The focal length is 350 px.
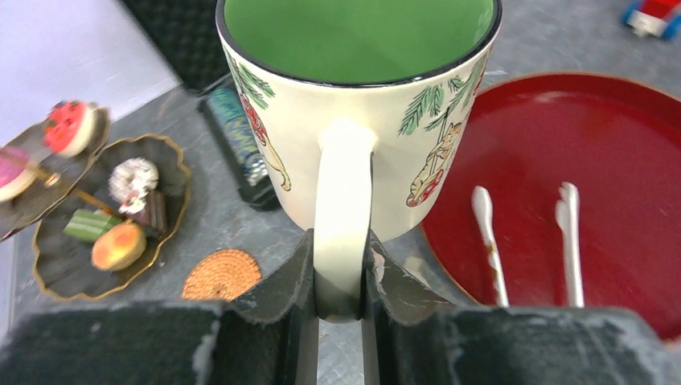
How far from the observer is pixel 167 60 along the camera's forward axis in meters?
0.492

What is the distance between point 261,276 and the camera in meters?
0.414

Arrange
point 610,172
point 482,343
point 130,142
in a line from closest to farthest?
point 482,343 → point 610,172 → point 130,142

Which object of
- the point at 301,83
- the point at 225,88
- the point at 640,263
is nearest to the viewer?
the point at 301,83

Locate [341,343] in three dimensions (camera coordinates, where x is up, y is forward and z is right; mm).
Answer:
(-47, 107, 0)

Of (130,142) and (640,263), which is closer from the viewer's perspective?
(640,263)

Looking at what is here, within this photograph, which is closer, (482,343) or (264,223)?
(482,343)

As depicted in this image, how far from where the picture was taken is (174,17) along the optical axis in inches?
19.18

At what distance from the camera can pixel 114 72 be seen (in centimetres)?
59.4

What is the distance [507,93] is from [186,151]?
46.8cm

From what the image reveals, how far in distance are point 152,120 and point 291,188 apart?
0.560 meters

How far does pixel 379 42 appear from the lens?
18.1cm

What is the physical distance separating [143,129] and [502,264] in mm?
590

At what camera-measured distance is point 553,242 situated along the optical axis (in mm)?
341

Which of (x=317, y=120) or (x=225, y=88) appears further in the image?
(x=225, y=88)

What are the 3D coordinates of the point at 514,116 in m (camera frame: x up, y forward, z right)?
(0.092, 0.417, 0.210)

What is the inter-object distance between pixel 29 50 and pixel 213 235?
40.9 cm

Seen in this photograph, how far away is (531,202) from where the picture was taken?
365 mm

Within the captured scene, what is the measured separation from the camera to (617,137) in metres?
0.372

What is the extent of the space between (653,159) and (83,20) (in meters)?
0.765

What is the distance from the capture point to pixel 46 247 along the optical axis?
0.487 meters

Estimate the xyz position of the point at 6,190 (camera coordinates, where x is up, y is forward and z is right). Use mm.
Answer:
(2, 393, -375)
